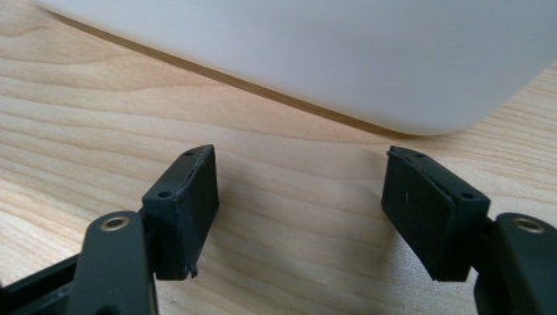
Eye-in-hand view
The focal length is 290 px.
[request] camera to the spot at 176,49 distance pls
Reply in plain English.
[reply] Close to 0.121 metres.
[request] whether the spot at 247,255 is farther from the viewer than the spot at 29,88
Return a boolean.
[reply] false
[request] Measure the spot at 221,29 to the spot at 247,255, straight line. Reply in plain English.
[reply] Around 0.081 metres.
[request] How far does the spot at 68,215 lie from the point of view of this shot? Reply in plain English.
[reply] About 0.103 metres from the camera.
